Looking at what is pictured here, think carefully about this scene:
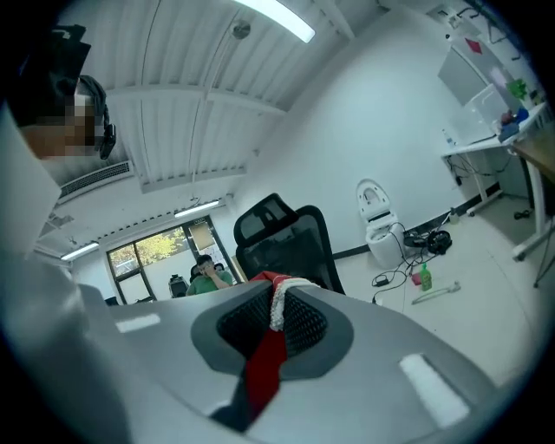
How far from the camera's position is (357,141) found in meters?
1.41

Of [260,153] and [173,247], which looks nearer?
[260,153]

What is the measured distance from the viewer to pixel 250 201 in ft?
11.54

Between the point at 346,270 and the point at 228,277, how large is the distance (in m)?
1.54

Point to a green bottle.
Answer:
[422,276]

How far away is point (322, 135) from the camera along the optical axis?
170.9cm

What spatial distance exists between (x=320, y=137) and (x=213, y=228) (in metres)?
3.89

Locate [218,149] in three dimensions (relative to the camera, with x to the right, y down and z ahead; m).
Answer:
(-1.159, -1.353, 2.252)

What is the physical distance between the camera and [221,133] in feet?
6.39

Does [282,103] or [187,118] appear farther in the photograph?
[282,103]

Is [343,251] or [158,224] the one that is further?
[158,224]

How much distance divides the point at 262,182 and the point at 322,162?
59.37 inches

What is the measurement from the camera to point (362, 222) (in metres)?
1.71

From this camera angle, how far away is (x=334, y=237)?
83.10 inches

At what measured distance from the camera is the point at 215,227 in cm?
399.3

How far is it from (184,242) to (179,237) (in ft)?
0.74

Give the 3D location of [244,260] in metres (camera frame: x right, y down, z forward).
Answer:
(-0.189, 0.235, 0.708)

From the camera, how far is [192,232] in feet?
11.93
